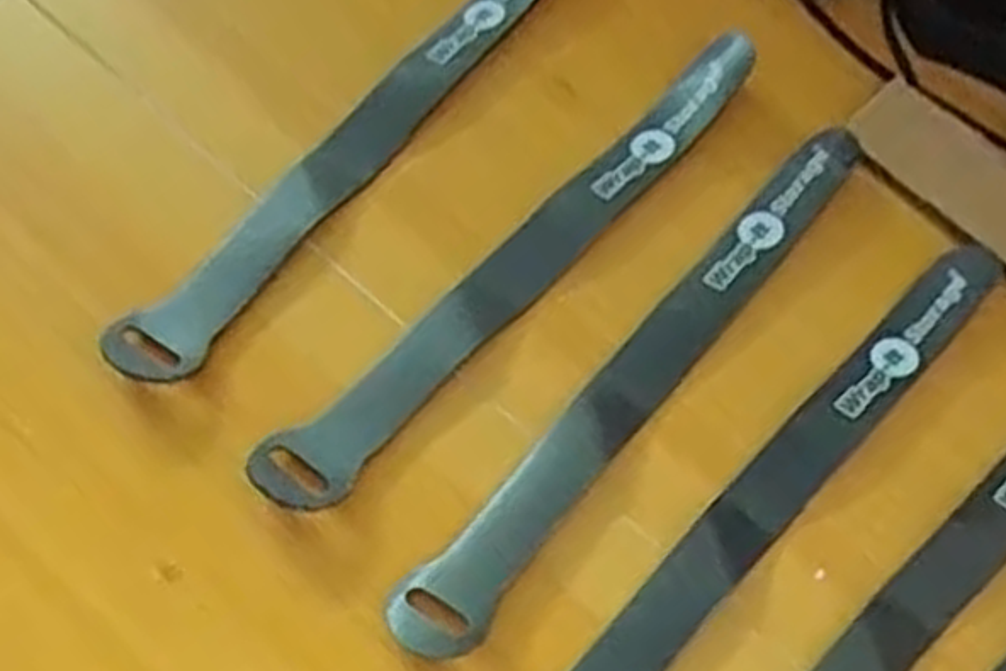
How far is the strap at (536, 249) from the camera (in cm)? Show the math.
Endpoints: (267, 498), (753, 66)
Real span ≈ 18.5 cm
Apparent span = √((753 − 267)² + (498 − 66)²) = 650 px
Focal length ≈ 1210 px
Depth = focal length × real span ÷ apparent span = 1210 × 18.5 ÷ 650 = 34.4 cm
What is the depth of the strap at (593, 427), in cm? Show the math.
Endpoints: (857, 149), (402, 648)
Real span ≈ 18.7 cm
Apparent span = √((857 − 402)² + (648 − 149)²) = 675 px
Depth = focal length × real span ÷ apparent span = 1210 × 18.7 ÷ 675 = 33.5 cm
